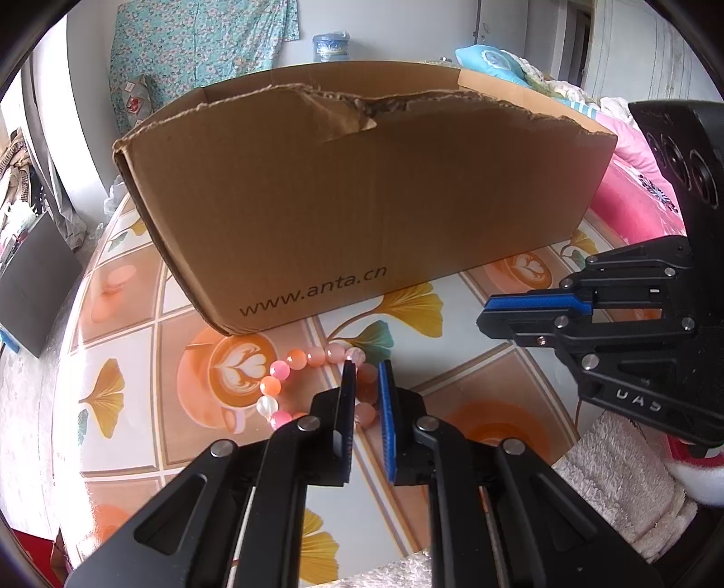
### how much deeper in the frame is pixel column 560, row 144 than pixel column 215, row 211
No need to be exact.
1 inch.

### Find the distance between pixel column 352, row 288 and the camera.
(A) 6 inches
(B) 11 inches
A

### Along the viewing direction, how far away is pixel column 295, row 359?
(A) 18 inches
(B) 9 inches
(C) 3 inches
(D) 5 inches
D

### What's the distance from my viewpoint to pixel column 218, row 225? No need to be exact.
3 inches.

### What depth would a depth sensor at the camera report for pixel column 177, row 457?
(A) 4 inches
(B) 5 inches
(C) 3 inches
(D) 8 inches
A

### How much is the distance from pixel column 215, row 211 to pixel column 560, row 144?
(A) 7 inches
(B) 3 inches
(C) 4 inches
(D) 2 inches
A

